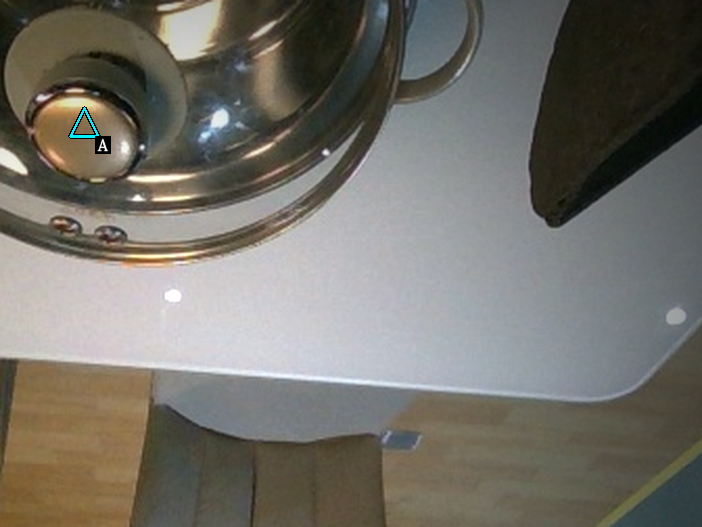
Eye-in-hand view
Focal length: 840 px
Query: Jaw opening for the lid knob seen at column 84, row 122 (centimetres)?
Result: 4.4
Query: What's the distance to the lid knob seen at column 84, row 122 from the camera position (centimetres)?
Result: 30.1
